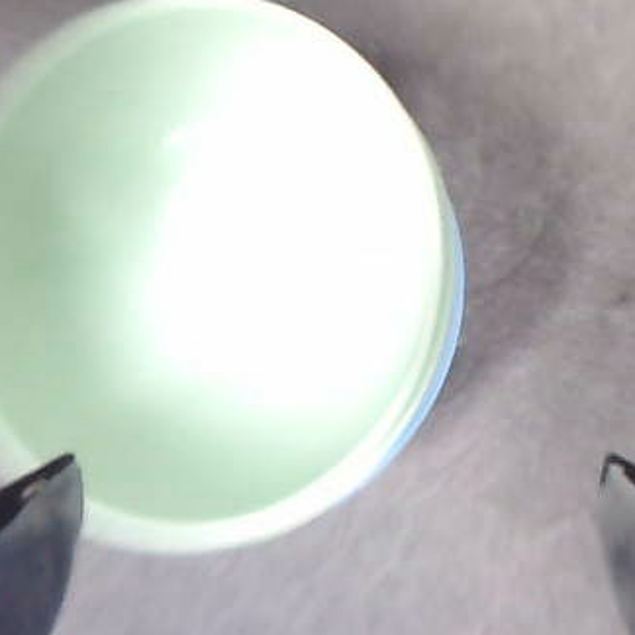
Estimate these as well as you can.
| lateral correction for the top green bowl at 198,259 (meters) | 0.047 to the left |
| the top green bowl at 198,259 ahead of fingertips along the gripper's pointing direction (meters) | 0.161 |
